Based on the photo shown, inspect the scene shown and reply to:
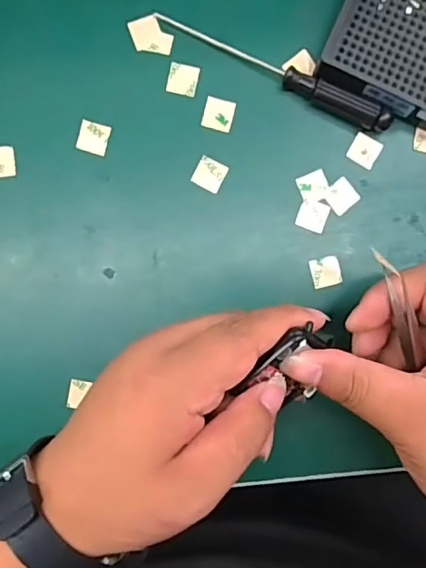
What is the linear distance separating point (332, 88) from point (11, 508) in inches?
9.64

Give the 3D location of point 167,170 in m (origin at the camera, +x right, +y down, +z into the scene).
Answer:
(-0.023, -0.060, 0.293)

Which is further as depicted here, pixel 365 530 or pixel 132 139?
pixel 365 530

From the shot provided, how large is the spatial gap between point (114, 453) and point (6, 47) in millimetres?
219

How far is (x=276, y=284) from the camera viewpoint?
290mm

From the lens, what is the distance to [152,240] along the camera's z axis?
0.294m

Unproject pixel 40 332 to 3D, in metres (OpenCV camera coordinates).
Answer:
(-0.091, 0.026, 0.294)

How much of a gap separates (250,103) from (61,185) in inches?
4.29

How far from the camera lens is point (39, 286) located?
0.296m

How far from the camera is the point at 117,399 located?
0.223 meters

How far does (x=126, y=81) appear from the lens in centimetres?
29.3

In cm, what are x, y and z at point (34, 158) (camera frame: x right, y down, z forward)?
(-9.3, -6.6, 29.5)

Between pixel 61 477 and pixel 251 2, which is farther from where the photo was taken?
pixel 251 2

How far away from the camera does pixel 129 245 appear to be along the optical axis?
0.294 metres

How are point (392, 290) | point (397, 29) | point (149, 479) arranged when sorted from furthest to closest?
point (397, 29) → point (392, 290) → point (149, 479)

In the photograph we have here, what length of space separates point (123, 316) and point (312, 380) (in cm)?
10.8

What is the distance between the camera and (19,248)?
29.7 cm

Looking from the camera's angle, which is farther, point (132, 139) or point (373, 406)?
point (132, 139)

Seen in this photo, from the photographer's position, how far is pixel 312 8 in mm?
290

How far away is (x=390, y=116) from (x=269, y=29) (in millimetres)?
79

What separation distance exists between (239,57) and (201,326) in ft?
0.487

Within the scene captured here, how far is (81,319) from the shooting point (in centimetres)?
29.3

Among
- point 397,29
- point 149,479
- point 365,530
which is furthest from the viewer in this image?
point 365,530
